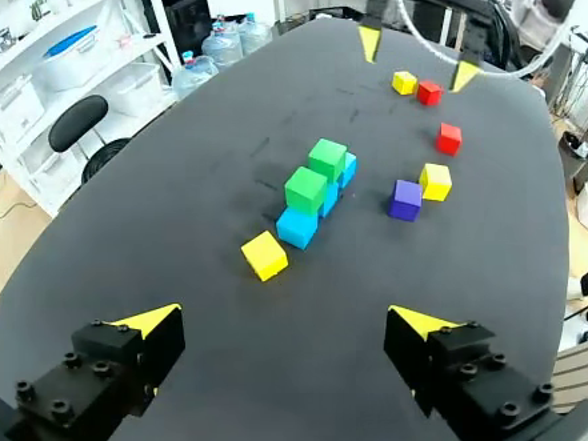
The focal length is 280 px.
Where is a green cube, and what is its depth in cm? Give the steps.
Position in the image: (304, 187)
Opposite edges: (295, 209), (314, 173)
Apparent span = √((314 - 295)² + (209 - 173)²) = 41 px
True span ≈ 3.8 cm
Distance from the camera = focal length · true span / apparent span = 280 · 3.8 / 41 = 26.0 cm
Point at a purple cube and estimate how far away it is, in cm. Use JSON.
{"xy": [406, 204], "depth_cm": 26.9}
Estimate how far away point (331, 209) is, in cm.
30.5
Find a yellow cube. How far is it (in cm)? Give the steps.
Position in the image: (266, 255)
Opposite edges: (254, 239), (277, 272)
Apparent span = √((277 - 254)² + (272 - 239)²) = 40 px
True span ≈ 3.7 cm
Distance from the camera = focal length · true span / apparent span = 280 · 3.7 / 40 = 25.9 cm
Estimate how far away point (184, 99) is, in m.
0.474
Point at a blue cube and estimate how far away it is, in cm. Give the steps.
Position in the image: (295, 227)
Opposite edges: (288, 243), (303, 213)
Apparent span = √((303 - 288)² + (243 - 213)²) = 34 px
True span ≈ 3.3 cm
Distance from the camera = focal length · true span / apparent span = 280 · 3.3 / 34 = 27.2 cm
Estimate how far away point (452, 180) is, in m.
0.315
